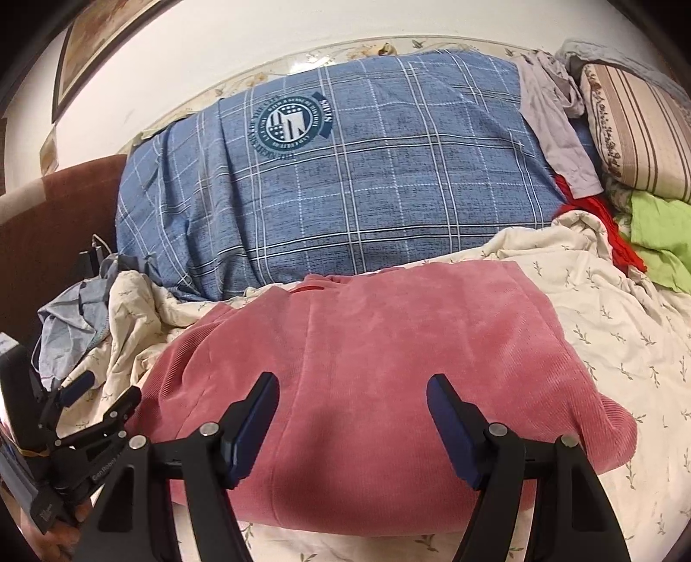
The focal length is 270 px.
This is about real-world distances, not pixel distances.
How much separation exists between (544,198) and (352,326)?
1.327ft

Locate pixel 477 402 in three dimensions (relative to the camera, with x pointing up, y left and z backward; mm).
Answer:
(-59, -77, -139)

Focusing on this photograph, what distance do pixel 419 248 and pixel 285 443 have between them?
1.128 ft

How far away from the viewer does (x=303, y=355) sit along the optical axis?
0.706 ft

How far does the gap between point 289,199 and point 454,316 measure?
0.330 m

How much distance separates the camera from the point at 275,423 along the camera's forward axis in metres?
0.153

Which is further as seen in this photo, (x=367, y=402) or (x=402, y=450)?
(x=367, y=402)

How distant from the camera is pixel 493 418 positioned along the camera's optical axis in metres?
0.128

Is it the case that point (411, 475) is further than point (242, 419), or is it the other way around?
point (411, 475)

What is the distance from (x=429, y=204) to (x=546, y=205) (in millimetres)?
217

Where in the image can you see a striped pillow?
[635,130]

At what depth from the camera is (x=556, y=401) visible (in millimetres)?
111

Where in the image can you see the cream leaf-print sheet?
[613, 320]

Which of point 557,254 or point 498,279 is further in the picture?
point 557,254

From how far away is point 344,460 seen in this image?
123mm

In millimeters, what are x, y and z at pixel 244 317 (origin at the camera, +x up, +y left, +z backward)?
(-12, 101, -239)

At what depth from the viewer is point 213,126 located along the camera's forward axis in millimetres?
385

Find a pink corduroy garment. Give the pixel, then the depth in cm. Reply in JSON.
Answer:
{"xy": [372, 355], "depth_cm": 19.4}

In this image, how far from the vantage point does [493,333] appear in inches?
7.00

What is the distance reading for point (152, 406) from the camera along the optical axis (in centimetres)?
18.1
